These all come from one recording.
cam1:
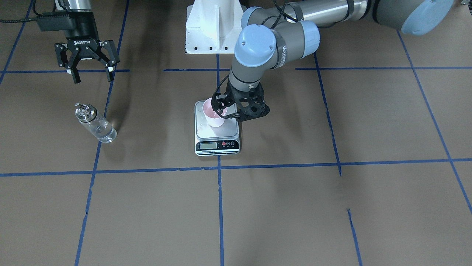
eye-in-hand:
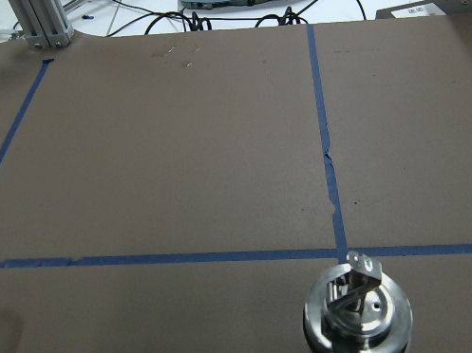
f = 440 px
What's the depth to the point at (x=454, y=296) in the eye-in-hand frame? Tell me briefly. The depth is 15.0 in.
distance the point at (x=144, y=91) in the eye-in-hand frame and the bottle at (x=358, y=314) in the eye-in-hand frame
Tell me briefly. They're about 18.5 in apart.
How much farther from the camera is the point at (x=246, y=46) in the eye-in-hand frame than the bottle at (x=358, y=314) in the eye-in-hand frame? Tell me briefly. By about 17.3 in.
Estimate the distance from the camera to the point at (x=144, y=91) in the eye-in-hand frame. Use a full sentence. The point at (x=144, y=91) in the eye-in-hand frame sits about 23.6 in away.
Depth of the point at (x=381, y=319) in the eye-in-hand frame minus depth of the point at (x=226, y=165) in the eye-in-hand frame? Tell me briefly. Depth difference is -11.7 in.
